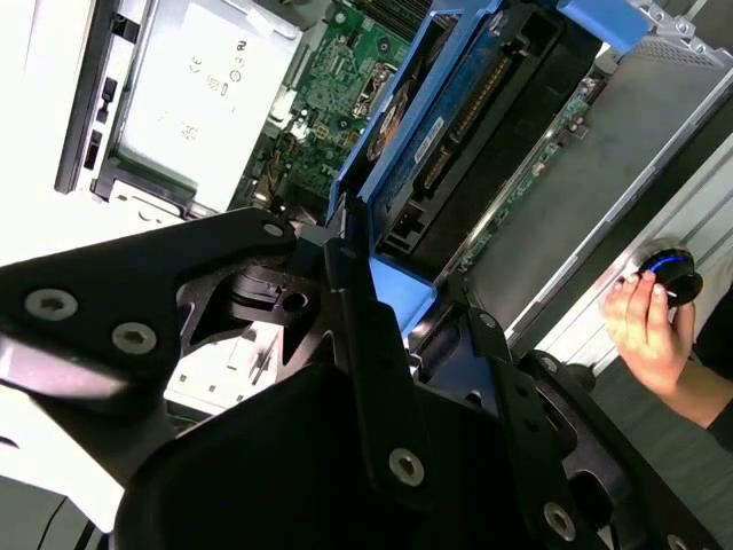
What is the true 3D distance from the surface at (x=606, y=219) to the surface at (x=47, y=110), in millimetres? 360 millimetres
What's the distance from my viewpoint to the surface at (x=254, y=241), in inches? 4.1 inches
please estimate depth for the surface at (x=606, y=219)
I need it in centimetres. 31.3 centimetres
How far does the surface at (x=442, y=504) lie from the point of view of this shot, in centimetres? 6.7 centimetres
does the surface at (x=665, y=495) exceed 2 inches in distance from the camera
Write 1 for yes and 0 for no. 1
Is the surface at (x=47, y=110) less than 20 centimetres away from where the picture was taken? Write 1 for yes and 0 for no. 0
